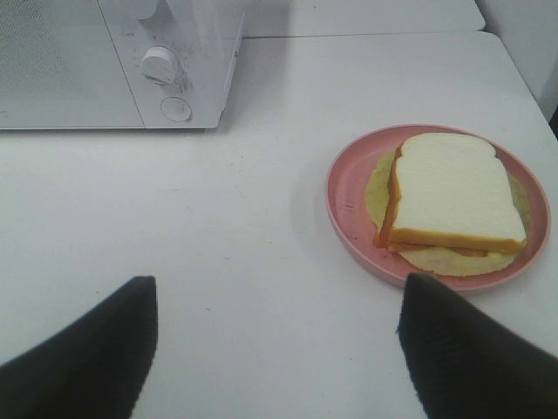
In order to align with the sandwich located at (453, 187), should the arm translate left or right? Right
How distant is the round pink plate located at (342, 205) from the gripper fingertips? Roughly is fine. Write numbers in words. Three hundred forty-five millimetres
How far away along the pointing direction is the sandwich located at (453, 187) from the gripper fingertips? Roughly is fine. Write numbers in words. Two hundred seventy-seven millimetres
